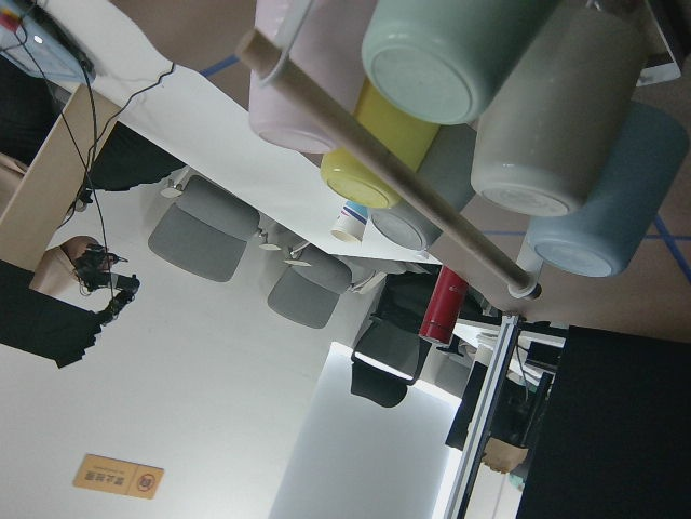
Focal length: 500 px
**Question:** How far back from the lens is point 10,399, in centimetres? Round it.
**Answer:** 221 centimetres

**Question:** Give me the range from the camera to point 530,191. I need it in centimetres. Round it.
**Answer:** 24 centimetres

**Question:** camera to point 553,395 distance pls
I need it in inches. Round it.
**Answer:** 42 inches

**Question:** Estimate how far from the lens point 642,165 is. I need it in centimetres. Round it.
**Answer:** 27 centimetres

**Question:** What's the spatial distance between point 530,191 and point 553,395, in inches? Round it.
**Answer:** 37 inches

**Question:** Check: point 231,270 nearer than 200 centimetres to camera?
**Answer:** no

